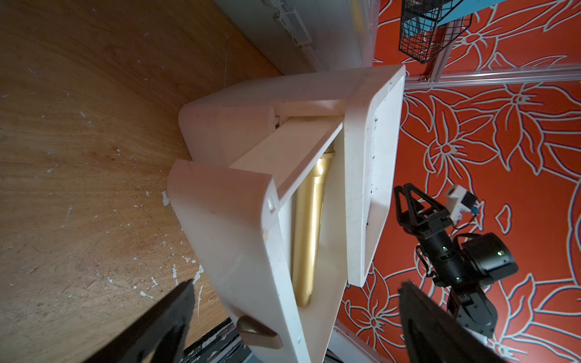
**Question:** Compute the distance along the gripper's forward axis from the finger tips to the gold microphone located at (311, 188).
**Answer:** ~148mm.

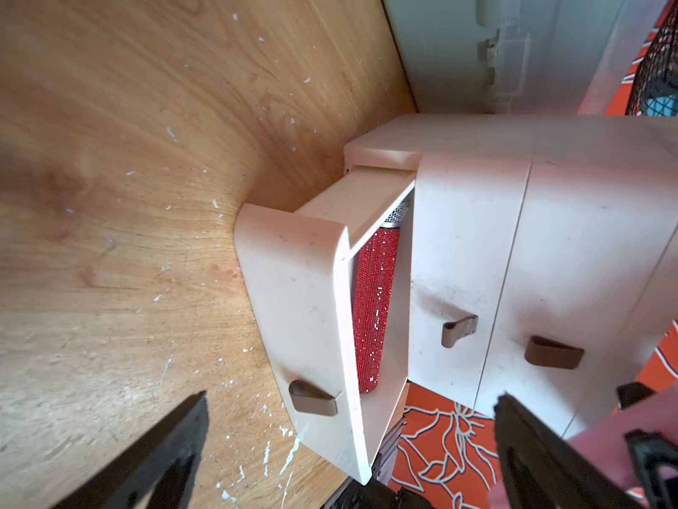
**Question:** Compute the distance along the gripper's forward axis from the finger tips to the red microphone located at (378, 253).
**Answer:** ~186mm.

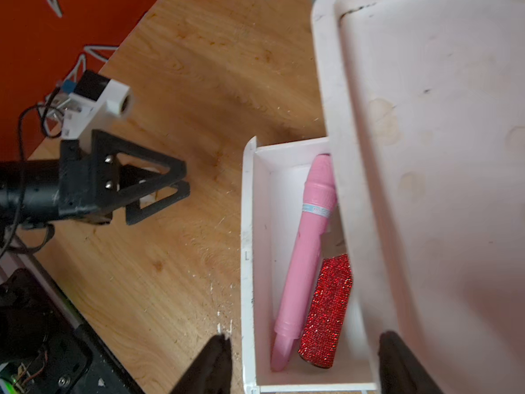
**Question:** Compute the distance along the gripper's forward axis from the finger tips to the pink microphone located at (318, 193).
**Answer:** ~251mm.

